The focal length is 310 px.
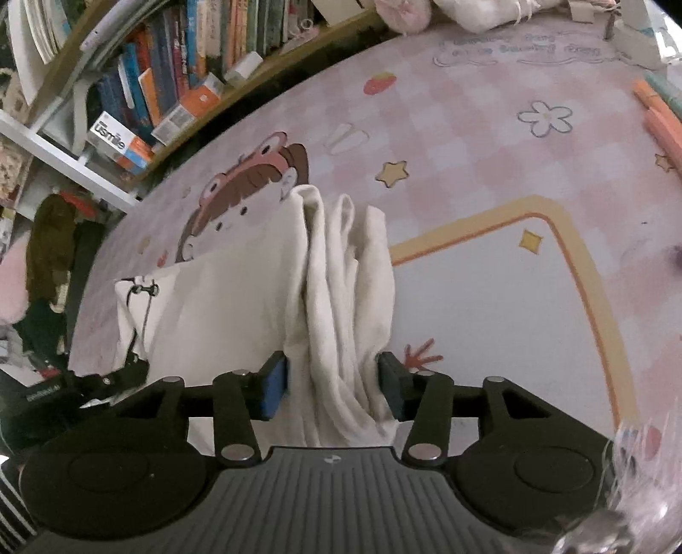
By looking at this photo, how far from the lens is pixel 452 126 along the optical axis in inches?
8.09

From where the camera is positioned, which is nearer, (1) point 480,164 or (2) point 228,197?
(1) point 480,164

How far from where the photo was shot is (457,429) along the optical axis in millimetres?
127

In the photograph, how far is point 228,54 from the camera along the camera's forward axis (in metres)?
0.400

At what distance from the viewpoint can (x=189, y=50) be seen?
375 mm

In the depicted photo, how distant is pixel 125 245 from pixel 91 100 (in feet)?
1.007

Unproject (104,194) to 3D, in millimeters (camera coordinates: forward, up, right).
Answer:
(529, 189, -478)

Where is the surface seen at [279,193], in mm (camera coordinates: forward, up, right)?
(282, 83, -46)

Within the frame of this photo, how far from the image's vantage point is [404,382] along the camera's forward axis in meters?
0.092

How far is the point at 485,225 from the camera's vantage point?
164 millimetres

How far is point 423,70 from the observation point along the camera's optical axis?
252mm

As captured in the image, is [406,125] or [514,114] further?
[406,125]

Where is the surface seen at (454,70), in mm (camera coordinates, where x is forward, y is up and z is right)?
(230, 198, 116)

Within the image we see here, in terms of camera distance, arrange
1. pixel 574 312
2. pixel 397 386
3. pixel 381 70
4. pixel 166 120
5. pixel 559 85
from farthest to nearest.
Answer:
pixel 166 120 → pixel 381 70 → pixel 559 85 → pixel 574 312 → pixel 397 386

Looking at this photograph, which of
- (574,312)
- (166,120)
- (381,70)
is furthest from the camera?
(166,120)

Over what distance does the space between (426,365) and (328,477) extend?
11.4 centimetres

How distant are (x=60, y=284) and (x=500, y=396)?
2.834 ft

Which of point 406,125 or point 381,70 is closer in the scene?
point 406,125

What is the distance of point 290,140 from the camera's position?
0.315 meters

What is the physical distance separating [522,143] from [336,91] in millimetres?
227

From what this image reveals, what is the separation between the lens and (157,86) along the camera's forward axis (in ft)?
1.396

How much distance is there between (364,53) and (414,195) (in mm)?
269

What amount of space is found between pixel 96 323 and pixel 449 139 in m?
0.600
